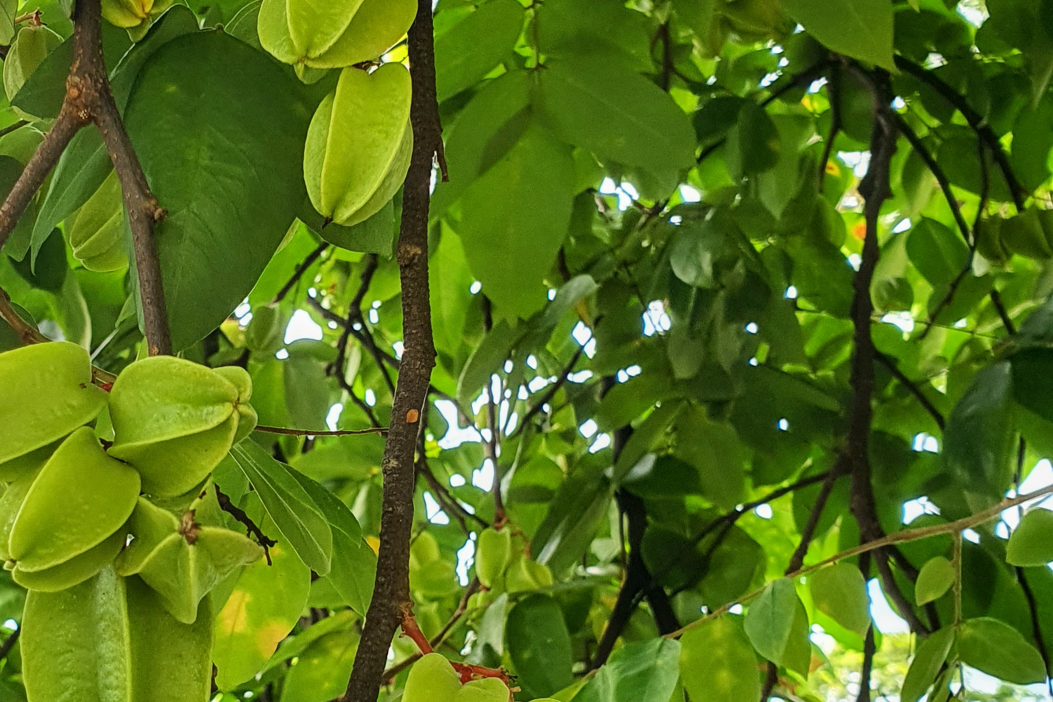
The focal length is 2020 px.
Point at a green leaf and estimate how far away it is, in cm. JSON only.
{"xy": [216, 170], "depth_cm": 83.4}
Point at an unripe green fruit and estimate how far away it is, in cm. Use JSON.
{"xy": [117, 686], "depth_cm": 68.0}
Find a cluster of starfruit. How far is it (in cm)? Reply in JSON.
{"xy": [104, 545], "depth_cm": 69.3}
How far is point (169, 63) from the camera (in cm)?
86.1
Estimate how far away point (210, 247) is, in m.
0.811
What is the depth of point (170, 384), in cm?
68.9
